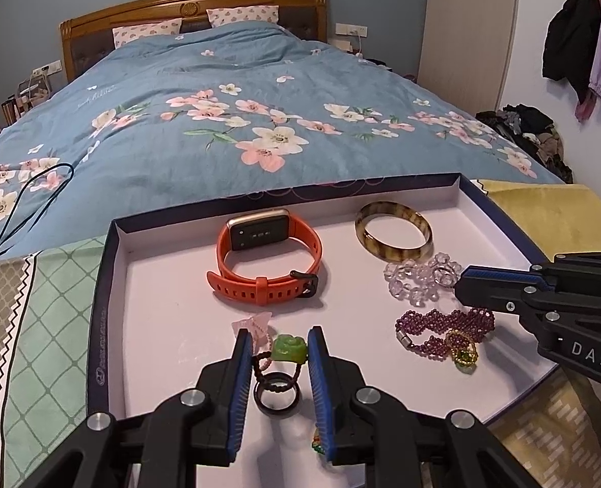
Which object has the greater depth, the point at 59,330 or the point at 214,8?
=> The point at 214,8
The point at 375,297 vs the point at 378,426: is the first one nearer the camera?
=> No
The point at 311,288 — depth?
=> About 18.0 cm
40 cm — is the point at 241,289 closer than that to the camera?
=> Yes
In this picture, how far from the camera is the point at 67,362?
=> About 13.5 cm
what's the real distance the point at 59,330 to the point at 375,297
=> About 20.3 cm
